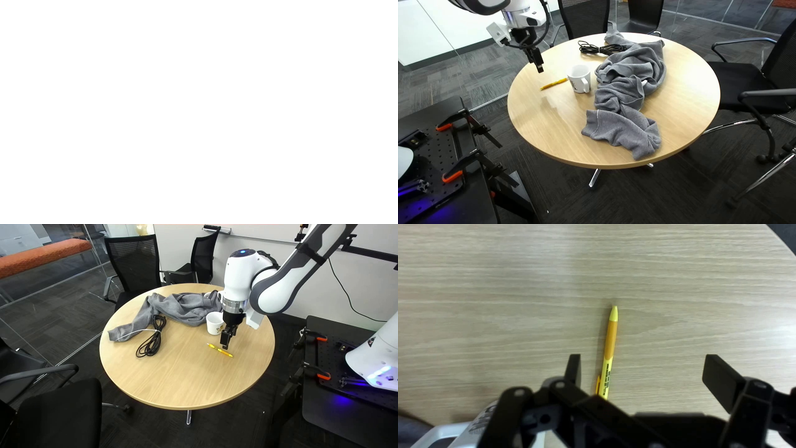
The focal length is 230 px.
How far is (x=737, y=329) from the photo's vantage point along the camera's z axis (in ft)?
0.861

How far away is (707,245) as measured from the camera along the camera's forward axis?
0.230 meters

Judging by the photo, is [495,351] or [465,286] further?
[495,351]

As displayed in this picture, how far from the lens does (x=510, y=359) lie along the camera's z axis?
25.6cm

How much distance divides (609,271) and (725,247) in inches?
4.74

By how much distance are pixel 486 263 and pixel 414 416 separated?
204 millimetres

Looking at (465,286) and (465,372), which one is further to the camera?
(465,372)

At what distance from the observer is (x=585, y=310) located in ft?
0.799

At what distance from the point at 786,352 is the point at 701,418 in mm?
259

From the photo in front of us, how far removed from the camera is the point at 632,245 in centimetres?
22.5

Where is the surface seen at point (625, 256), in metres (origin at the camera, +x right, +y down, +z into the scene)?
(0.027, -0.080, 0.228)

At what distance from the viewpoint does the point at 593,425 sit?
0.085 m

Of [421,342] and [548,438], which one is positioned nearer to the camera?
[421,342]

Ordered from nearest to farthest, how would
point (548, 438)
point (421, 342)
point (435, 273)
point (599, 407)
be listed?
point (599, 407) → point (435, 273) → point (421, 342) → point (548, 438)

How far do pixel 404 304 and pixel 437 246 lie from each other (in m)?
0.071

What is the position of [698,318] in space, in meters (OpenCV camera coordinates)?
(0.111, -0.019, 0.255)

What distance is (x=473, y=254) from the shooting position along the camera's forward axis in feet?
0.718

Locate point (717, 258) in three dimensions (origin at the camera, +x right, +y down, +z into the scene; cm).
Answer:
(12.2, -8.0, 23.5)

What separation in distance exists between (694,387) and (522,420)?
243mm

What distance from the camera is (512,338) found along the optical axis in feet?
0.814

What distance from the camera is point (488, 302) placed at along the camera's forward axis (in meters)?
0.234

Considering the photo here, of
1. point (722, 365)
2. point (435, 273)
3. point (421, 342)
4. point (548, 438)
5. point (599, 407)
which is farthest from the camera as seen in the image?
point (548, 438)

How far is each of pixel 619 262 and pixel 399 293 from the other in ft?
0.724
